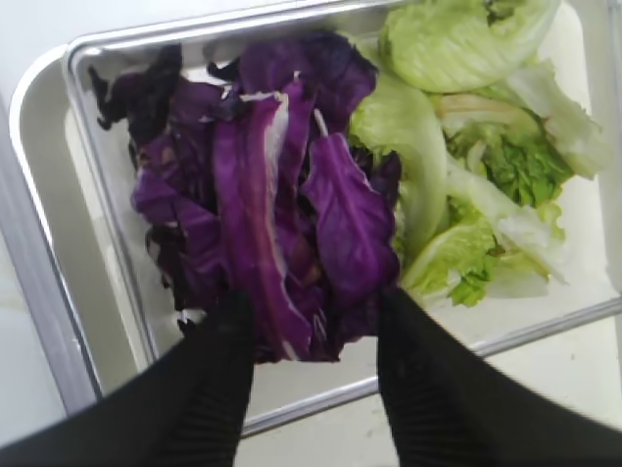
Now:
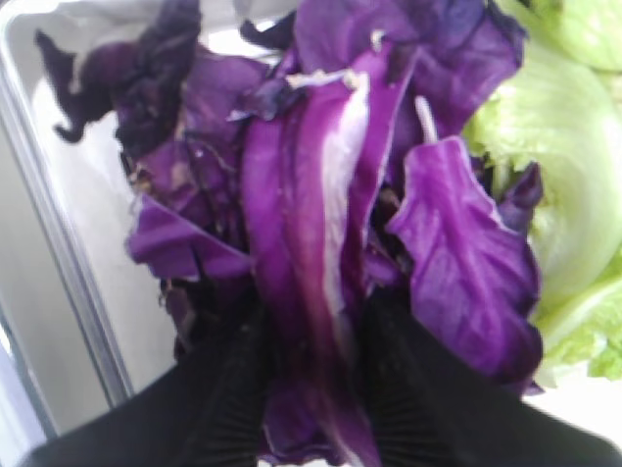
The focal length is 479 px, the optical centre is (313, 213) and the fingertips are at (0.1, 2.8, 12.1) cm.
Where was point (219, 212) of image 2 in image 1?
[192, 178]
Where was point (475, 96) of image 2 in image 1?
[348, 107]
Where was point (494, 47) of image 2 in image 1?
[357, 77]
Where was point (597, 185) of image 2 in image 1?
[427, 161]
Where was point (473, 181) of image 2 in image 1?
[351, 161]
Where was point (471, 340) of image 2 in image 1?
[356, 265]
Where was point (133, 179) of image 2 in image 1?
[137, 158]
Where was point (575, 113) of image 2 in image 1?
[413, 117]
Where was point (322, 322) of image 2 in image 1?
[265, 245]
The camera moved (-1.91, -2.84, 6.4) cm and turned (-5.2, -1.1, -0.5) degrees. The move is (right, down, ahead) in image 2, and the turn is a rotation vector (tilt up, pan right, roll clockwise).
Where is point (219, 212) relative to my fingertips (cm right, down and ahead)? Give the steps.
In image 1: (192, 178)
Lens distortion: small
Corrected for the turn = (192, 178) rotated by (5.2, 1.1, 0.5) degrees = (201, 133)
Shift in y = 133 - 212 = -79 px
Pixels from centre = 133 - 213 = -80 px
Depth = (focal length · move down - pixels from centre · move ahead) / shift = (479 · (-2.84) - (-80) · 6.4) / (-79) = (-1360.36 - (-512)) / (-79) = -848.36 / (-79) = 10.7 cm
Right of the camera = (x - centre x) · depth / focal length = (219 - 313) · 10.7 / 479 = -2.1 cm
Down from the camera = (y - centre y) · depth / focal length = (212 - 213) · 10.7 / 479 = 0.0 cm
From the fingertips = (right, down, depth) - fingertips = (-2.1, 0.0, 10.7) - (0.1, 2.8, 12.1) = (-2.2, -2.8, -1.4) cm
If I closed now, would that point be between the fingertips? no
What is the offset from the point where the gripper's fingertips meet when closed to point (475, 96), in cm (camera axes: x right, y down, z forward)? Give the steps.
In image 1: (348, 107)
Lens distortion: small
Corrected for the turn = (348, 107) rotated by (5.2, 1.1, 0.5) degrees = (359, 60)
Shift in x = 359 - 475 = -116 px
Pixels from centre = 359 - 313 = 46 px
Depth = (focal length · move right - pixels from centre · move ahead) / shift = (479 · (-1.91) - 46 · 6.4) / (-116) = (-914.89 - 294.4) / (-116) = -1209.29 / (-116) = 10.4 cm
Right of the camera = (x - centre x) · depth / focal length = (475 - 313) · 10.4 / 479 = 3.5 cm
Down from the camera = (y - centre y) · depth / focal length = (96 - 213) · 10.4 / 479 = -2.5 cm
From the fingertips = (right, down, depth) - fingertips = (3.5, -2.5, 10.4) - (0.1, 2.8, 12.1) = (3.4, -5.3, -1.7) cm
If I closed now, would that point be between the fingertips? no
